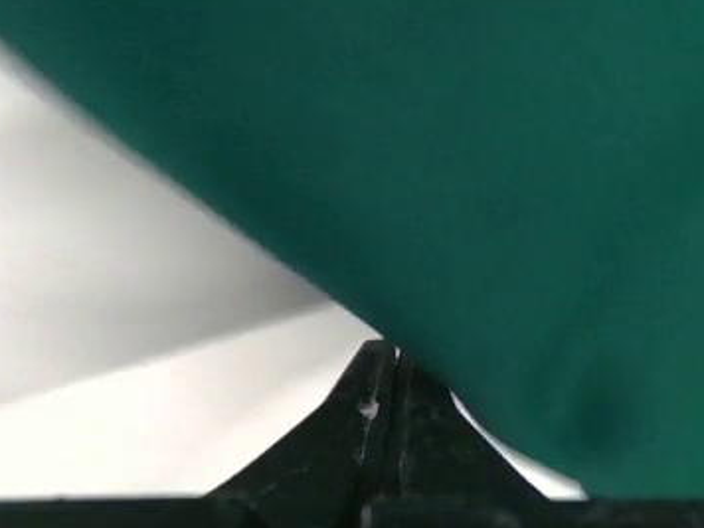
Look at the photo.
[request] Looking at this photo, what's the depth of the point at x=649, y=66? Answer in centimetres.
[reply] around 14.0 centimetres
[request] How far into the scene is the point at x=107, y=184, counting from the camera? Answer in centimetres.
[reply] around 13.4 centimetres
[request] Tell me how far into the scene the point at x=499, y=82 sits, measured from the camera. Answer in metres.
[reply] around 0.135 metres
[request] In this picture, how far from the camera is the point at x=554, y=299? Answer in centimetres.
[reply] around 16.0 centimetres
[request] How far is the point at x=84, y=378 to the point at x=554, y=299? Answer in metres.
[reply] around 0.095 metres
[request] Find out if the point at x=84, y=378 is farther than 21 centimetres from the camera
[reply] no
